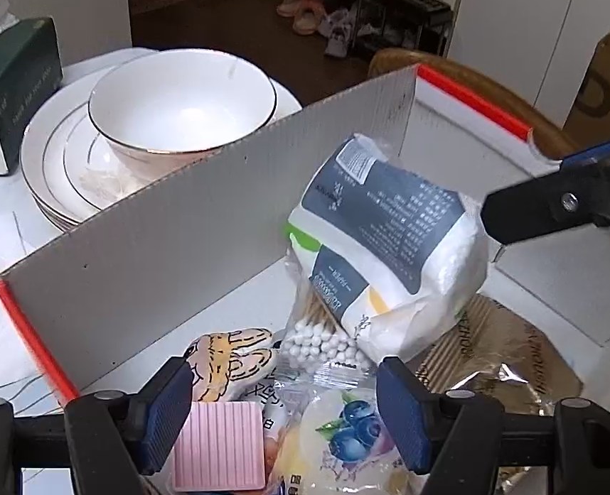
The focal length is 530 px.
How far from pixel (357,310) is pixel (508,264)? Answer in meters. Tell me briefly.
distance from pixel (508,264) to pixel (357,310) is roughly 0.150m

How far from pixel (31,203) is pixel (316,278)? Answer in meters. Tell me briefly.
distance from pixel (316,278) to pixel (31,203) is roughly 0.225m

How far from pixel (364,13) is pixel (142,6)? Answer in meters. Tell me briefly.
distance from pixel (142,6) to pixel (364,13) is roughly 1.065m

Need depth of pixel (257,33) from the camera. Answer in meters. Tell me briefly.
The picture puts pixel (257,33) at a depth of 2.187m.

